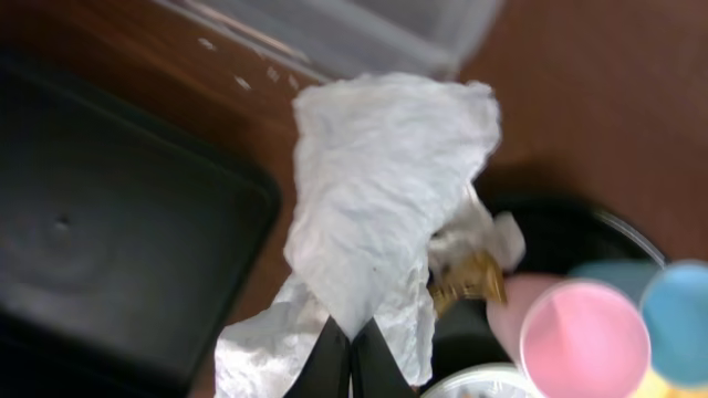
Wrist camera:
the spot at (61,95) depth estimate: 25.9 centimetres
distance camera to the spot at (193,210): 26.8 centimetres
farther target (the spot at (549,320), the spot at (683,215)): The spot at (683,215)
